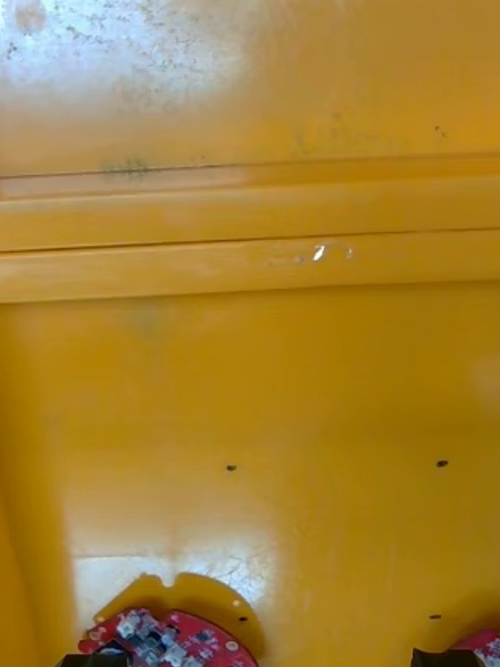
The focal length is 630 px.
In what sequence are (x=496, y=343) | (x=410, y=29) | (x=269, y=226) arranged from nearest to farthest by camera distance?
(x=269, y=226)
(x=410, y=29)
(x=496, y=343)

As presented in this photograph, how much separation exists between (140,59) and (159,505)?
186 millimetres

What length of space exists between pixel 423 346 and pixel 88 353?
0.462 feet

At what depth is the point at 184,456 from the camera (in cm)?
27.7

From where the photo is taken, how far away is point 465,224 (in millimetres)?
182

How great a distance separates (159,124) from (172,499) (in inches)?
6.30

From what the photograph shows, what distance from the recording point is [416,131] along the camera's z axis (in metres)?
0.237

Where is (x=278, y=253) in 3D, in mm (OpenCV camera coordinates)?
(9, -23, 187)

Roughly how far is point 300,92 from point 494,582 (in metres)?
0.238

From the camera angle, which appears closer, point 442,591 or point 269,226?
point 269,226

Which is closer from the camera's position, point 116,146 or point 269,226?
point 269,226

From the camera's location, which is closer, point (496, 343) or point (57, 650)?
point (496, 343)

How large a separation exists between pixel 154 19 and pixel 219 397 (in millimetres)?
146

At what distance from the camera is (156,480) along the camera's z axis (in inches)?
11.07

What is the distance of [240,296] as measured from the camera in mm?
256

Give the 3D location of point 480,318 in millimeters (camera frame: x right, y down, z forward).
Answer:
(95, -6, 254)

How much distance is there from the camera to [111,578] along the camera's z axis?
297 mm

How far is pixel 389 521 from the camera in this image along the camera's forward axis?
11.13 inches

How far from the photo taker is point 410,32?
0.228 metres

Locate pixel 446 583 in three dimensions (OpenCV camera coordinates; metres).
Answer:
(0.096, 0.121, 0.291)

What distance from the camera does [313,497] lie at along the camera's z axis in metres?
0.280

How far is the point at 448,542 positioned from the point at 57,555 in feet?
0.610

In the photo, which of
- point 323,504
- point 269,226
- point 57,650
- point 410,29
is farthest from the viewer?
point 57,650
